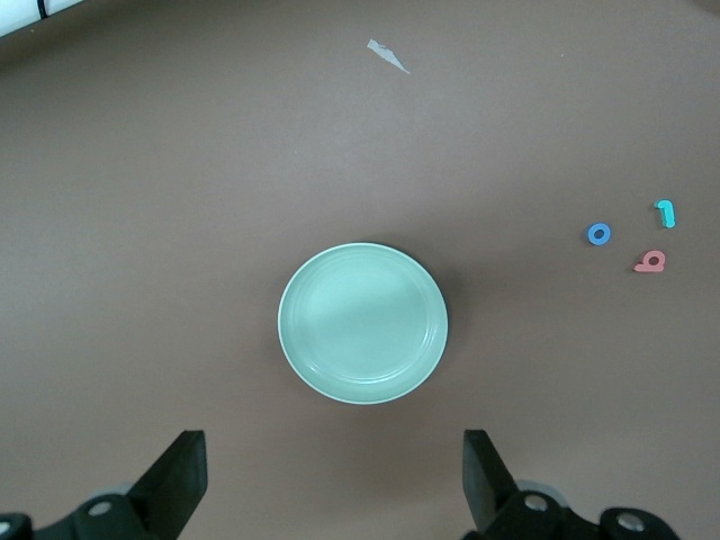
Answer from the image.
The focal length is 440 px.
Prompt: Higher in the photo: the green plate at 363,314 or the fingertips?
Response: the green plate at 363,314

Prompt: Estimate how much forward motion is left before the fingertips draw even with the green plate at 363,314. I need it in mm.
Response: 357

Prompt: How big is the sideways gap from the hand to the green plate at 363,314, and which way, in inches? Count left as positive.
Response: -0.4

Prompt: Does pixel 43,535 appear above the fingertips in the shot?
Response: no

